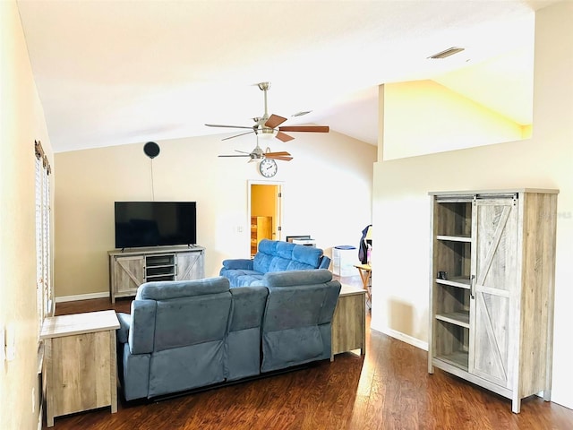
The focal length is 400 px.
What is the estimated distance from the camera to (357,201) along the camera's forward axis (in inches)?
363

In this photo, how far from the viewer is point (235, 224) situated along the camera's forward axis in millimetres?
8008

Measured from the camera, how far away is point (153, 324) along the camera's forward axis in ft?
9.93

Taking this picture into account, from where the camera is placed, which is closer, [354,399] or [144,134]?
[354,399]

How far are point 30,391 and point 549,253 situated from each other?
12.2 ft

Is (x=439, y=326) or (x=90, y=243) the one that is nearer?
(x=439, y=326)

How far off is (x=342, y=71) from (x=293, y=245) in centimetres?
277

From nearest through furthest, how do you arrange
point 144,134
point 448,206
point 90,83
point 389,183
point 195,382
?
point 90,83 → point 195,382 → point 448,206 → point 389,183 → point 144,134

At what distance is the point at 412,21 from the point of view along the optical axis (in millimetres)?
2836

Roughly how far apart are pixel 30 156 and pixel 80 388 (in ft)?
5.71

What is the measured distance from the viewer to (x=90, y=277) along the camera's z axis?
22.0 feet

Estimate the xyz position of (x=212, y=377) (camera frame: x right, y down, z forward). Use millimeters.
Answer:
(-617, 1358, 3359)

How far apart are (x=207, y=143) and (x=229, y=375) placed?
5.09 m

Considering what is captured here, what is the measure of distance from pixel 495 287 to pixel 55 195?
6.30 m

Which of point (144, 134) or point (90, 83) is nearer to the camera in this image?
point (90, 83)

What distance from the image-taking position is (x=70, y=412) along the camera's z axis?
116 inches

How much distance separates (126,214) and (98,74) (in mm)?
4437

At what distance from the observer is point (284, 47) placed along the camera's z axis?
2.80m

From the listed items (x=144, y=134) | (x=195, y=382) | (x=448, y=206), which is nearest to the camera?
(x=195, y=382)

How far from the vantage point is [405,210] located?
4.68 meters

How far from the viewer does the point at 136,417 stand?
3.01 m

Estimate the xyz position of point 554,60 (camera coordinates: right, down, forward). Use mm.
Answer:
(2157, -1242, 3234)

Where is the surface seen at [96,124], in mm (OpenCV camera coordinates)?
(-2105, -996, 4449)
